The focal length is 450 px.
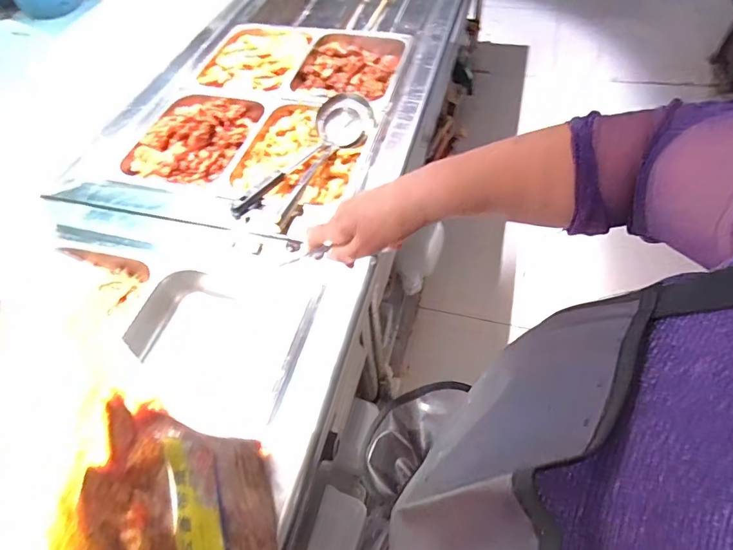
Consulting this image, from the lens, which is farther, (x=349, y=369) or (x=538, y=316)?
(x=538, y=316)

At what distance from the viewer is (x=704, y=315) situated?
0.200 meters

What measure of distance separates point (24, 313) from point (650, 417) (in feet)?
2.980

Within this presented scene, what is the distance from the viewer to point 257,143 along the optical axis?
965 millimetres

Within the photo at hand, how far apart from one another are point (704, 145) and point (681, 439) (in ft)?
0.771

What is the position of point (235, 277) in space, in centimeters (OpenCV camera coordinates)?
(-22.3, 0.5, 76.2)

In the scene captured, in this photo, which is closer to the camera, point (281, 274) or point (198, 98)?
point (281, 274)

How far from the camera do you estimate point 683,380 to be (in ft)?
0.607

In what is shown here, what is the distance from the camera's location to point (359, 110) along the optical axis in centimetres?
95.0

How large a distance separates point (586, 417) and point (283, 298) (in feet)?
1.994

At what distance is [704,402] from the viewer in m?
0.175

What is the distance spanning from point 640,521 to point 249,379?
25.76 inches

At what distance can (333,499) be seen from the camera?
2.889 feet

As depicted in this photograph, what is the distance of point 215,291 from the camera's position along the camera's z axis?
763mm

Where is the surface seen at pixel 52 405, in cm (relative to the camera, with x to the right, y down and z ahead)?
(-48.5, 20.1, 69.1)

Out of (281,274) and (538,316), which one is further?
(538,316)

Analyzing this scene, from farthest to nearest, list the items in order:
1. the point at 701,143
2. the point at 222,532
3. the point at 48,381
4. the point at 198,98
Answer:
the point at 198,98
the point at 48,381
the point at 222,532
the point at 701,143

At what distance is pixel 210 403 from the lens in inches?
28.55

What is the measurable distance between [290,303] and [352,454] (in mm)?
405

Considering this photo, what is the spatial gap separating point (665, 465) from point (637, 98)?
263.7cm

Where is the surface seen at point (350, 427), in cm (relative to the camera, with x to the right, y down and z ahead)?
(-3.5, 34.2, 100.7)

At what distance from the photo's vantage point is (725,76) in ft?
6.453

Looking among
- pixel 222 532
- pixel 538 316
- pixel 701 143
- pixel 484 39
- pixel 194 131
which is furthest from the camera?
pixel 484 39
